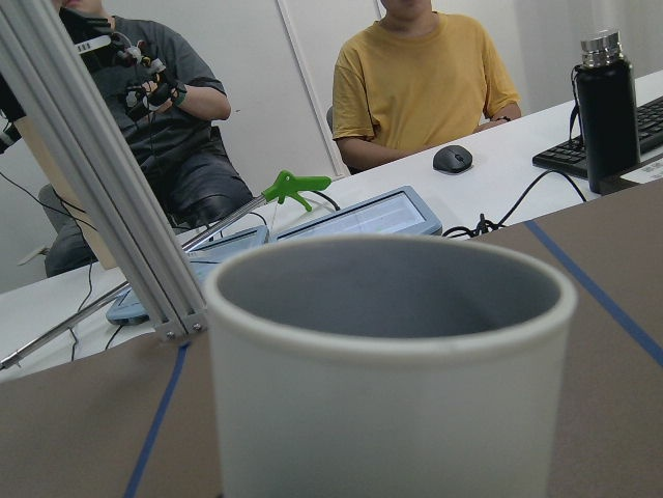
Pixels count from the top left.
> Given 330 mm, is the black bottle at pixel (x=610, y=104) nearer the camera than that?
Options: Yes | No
No
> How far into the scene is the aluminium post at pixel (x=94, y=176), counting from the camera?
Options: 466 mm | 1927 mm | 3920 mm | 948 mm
466 mm
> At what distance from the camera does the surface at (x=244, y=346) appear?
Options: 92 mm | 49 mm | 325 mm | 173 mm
92 mm
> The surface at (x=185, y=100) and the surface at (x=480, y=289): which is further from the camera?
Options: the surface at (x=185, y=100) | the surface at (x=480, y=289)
the surface at (x=185, y=100)
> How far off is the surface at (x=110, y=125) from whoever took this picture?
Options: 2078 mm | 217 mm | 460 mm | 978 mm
460 mm
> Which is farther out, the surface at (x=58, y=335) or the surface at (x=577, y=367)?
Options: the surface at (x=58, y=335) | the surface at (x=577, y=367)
the surface at (x=58, y=335)
